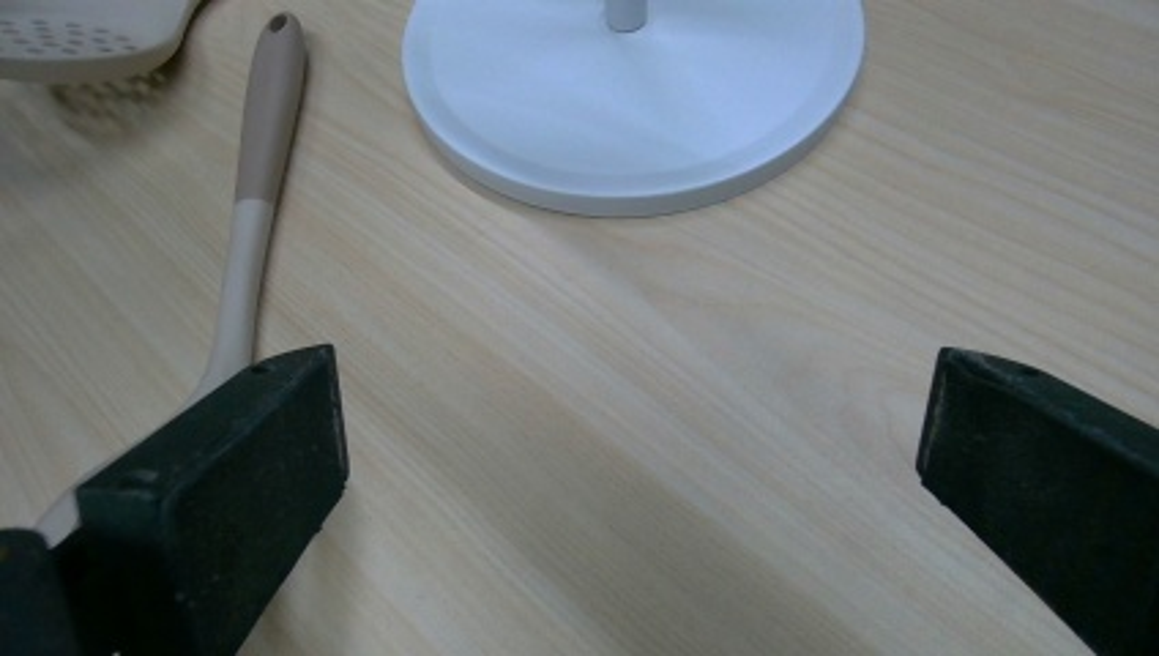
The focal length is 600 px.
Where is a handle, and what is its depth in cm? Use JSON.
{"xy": [280, 53], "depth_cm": 27.4}
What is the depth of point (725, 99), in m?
0.245
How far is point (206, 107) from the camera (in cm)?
28.4
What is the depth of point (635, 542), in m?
0.182
